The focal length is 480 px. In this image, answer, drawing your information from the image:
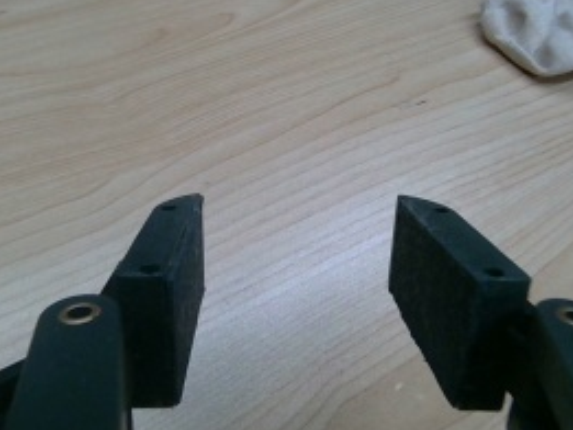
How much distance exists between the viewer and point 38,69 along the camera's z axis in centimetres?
23.2

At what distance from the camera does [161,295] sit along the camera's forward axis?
73 millimetres

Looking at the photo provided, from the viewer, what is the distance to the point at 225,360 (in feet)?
0.505

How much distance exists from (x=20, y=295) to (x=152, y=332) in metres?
0.110

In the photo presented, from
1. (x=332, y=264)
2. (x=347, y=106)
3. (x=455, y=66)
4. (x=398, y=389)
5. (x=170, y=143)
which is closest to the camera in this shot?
(x=398, y=389)

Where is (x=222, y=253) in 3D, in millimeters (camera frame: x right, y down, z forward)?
(-24, 14, 179)

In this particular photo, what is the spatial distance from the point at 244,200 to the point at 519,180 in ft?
0.400

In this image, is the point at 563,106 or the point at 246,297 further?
the point at 563,106

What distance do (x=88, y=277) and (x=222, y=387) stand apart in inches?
2.44

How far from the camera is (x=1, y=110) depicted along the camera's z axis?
0.694 ft

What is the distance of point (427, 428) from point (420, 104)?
15.6cm

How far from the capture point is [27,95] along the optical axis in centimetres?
22.0

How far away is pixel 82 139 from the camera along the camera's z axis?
0.677 ft

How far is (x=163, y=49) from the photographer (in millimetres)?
253

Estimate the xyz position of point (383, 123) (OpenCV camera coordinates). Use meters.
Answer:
(0.046, -0.044, 0.232)

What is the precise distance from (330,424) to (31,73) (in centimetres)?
21.3

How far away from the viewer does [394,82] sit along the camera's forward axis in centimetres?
25.3

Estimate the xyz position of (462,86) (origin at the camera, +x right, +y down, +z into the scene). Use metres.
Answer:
(0.092, -0.068, 0.256)

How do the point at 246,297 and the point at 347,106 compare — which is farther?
the point at 347,106

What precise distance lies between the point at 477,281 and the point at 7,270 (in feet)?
0.516

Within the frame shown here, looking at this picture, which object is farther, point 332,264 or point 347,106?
point 347,106

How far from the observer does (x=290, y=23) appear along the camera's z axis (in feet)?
0.918

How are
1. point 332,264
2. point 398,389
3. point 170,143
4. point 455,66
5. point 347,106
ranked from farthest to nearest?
point 455,66
point 347,106
point 170,143
point 332,264
point 398,389
